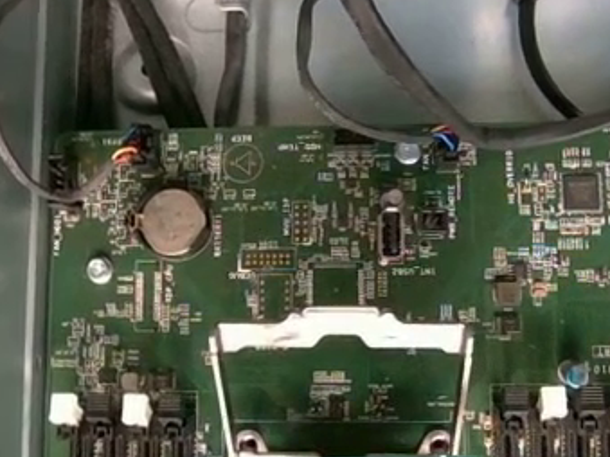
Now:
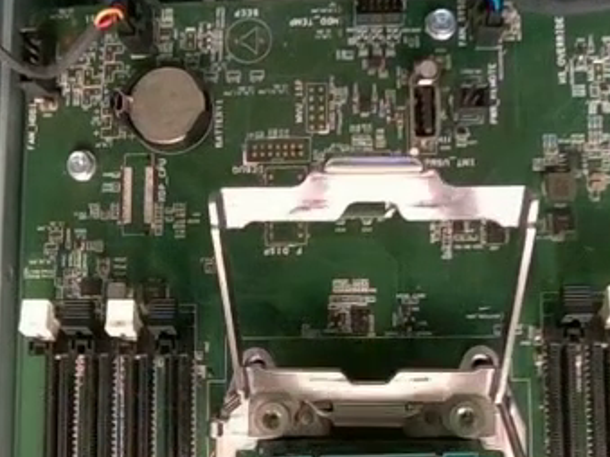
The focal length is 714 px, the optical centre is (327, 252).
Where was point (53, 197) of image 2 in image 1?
[75, 297]
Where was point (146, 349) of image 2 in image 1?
[156, 432]
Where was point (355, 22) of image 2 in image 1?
[334, 149]
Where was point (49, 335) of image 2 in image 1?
[74, 422]
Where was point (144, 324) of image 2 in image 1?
[154, 412]
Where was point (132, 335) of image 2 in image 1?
[144, 424]
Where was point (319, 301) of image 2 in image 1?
[302, 389]
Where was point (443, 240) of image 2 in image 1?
hidden
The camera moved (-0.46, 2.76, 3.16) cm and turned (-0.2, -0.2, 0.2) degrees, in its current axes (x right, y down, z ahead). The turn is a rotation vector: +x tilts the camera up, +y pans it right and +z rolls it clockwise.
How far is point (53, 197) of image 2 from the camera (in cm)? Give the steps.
Same point in image 1: (75, 297)
Lens distortion: small
Without the rotation = (75, 297) rotated by (0.2, 0.2, -0.2) degrees = (78, 295)
Parallax in y = 295 - 197 = 98 px
Pixels from centre = 295 - 252 = 43 px
Depth = (focal length · move down - pixels from centre · move ahead) / parallax = (714 · 2.76 - 43 · 3.16) / 98 = (1970.64 - 135.88) / 98 = 1834.76 / 98 = 18.7 cm
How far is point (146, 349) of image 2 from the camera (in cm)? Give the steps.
Same point in image 1: (156, 432)
Lens distortion: small
Without the rotation = (156, 432) rotated by (0.2, 0.2, -0.2) degrees = (159, 430)
Parallax in y = 430 - 349 = 81 px
Pixels from centre = 430 - 252 = 178 px
Depth = (focal length · move down - pixels from centre · move ahead) / parallax = (714 · 2.76 - 178 · 3.16) / 81 = (1970.64 - 562.48) / 81 = 1408.16 / 81 = 17.4 cm
